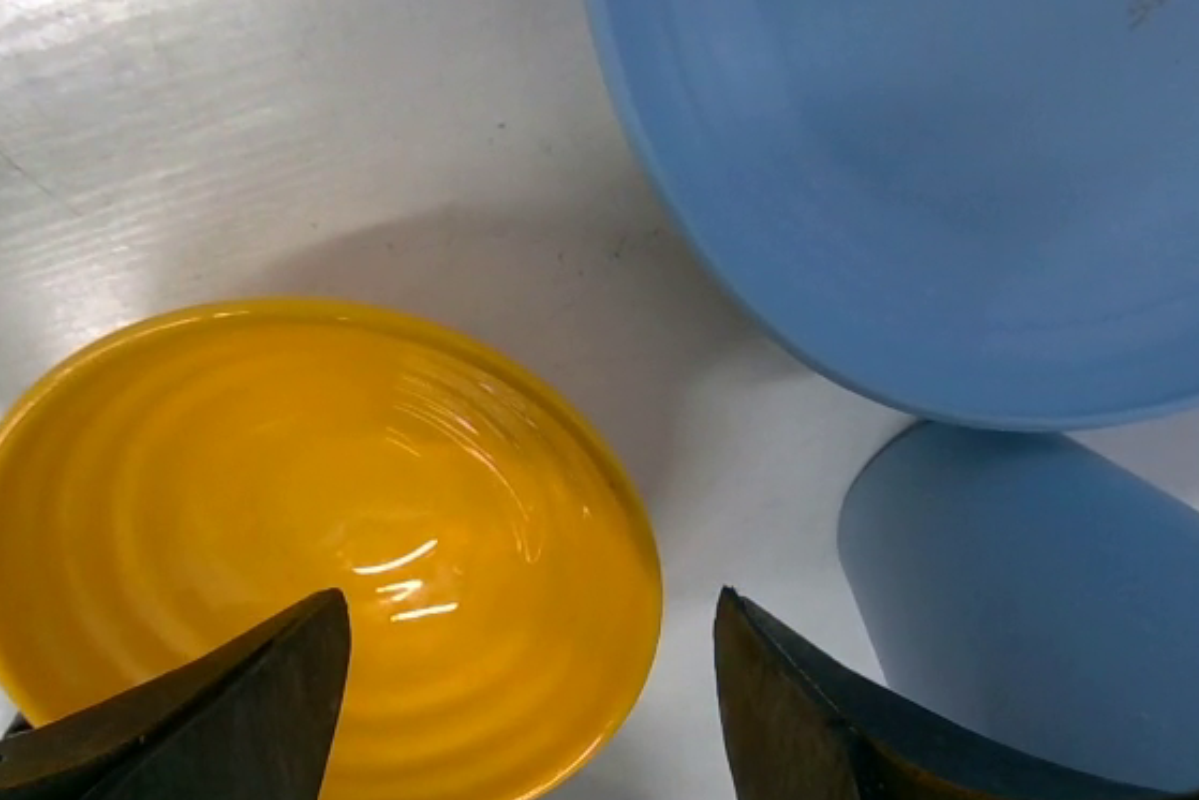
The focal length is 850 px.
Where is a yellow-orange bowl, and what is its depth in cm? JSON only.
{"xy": [232, 460], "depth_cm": 17.4}
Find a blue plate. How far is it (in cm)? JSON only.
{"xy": [961, 198], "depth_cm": 16.7}
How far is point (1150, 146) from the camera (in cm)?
16.1
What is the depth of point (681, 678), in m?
0.239
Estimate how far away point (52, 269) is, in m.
0.166
